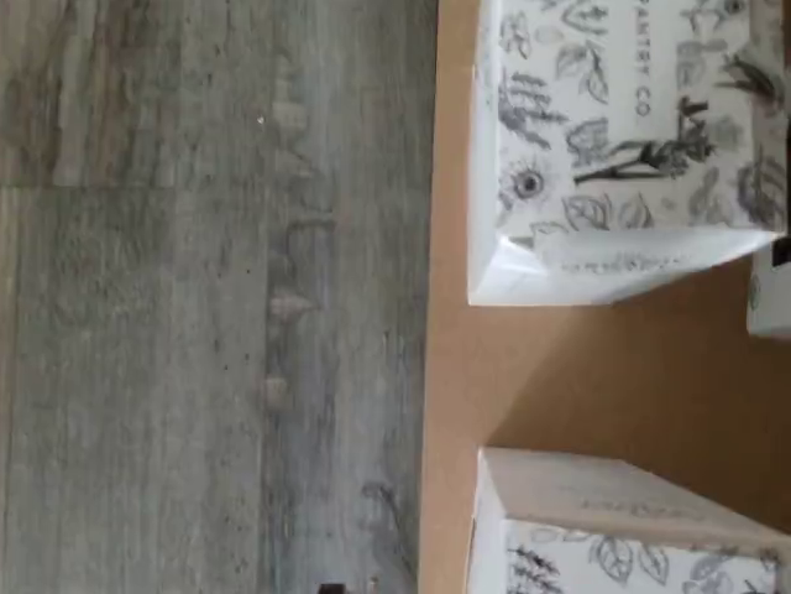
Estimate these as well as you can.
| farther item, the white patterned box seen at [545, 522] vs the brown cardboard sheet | the brown cardboard sheet |
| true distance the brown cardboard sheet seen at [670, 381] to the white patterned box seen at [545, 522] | 8 inches |
